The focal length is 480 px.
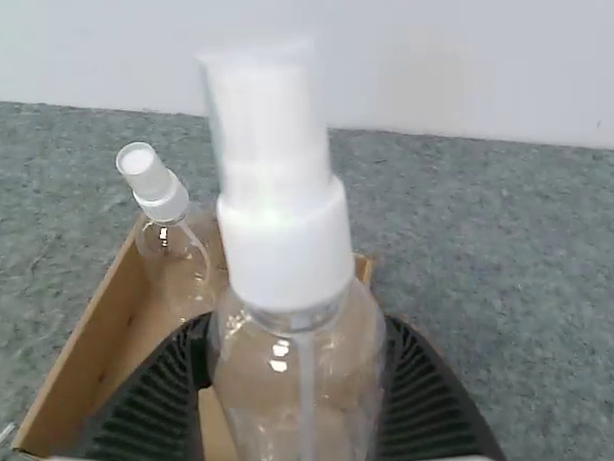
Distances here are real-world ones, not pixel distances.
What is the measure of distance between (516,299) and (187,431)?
0.391m

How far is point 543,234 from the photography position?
468mm

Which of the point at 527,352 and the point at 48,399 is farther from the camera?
the point at 527,352

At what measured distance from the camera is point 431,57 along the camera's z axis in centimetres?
48.4

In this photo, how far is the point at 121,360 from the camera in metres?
0.345

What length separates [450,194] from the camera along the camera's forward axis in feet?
1.622

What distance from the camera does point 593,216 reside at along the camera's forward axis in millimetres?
482

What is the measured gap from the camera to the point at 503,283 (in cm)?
43.3

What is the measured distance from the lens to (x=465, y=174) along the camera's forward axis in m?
0.512

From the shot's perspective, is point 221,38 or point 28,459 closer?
point 28,459

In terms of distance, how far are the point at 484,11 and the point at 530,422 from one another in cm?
35.9

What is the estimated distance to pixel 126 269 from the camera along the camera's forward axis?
1.121 feet

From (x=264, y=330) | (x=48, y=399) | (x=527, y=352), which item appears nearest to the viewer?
(x=264, y=330)

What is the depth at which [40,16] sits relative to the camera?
1.477 ft

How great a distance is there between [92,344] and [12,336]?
0.099 meters

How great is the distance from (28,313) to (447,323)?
1.109 feet

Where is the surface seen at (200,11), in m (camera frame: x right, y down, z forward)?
(-0.099, -0.204, 0.448)

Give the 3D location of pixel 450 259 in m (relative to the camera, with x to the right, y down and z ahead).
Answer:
(0.135, 0.027, 0.446)

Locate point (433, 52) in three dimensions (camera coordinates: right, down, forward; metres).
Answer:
(0.127, -0.179, 0.479)

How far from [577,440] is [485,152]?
0.304 meters

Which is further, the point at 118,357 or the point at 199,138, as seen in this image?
the point at 199,138

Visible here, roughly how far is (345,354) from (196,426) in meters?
0.034

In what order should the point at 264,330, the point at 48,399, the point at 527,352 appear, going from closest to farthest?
the point at 264,330
the point at 48,399
the point at 527,352
